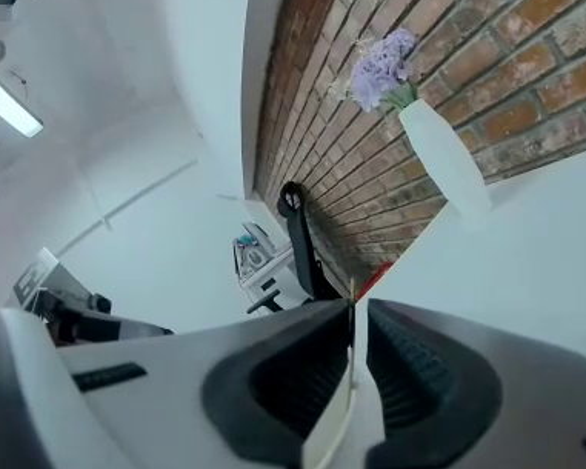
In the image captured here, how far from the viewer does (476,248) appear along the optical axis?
26.0 cm

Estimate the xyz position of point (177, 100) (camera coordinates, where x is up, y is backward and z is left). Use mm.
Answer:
(1658, -2719, 1607)

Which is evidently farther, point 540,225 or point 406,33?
point 406,33

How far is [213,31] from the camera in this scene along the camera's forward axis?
2.294 ft

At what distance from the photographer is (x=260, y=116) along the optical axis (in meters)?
1.131

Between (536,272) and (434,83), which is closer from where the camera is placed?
(536,272)

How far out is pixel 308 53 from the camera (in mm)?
566

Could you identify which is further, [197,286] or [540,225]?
[197,286]

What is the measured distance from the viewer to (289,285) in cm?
232.3

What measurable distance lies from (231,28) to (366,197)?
2.405 feet

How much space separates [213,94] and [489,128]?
1.379 m

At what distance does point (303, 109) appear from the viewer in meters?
0.795

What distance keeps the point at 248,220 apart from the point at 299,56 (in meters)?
2.150

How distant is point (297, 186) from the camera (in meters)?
1.308

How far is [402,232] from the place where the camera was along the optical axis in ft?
2.449

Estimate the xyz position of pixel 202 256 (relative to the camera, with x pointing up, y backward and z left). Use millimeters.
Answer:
(-245, -2576, 978)

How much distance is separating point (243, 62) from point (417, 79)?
58.2 cm

